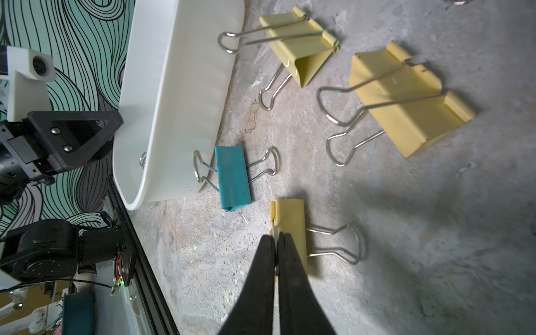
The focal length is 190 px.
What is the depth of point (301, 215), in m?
0.12
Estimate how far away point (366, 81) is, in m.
0.09
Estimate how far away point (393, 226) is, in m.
0.09
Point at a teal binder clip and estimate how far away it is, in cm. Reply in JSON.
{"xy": [235, 194], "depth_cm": 15.3}
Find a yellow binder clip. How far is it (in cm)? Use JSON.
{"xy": [417, 114], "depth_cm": 8.1}
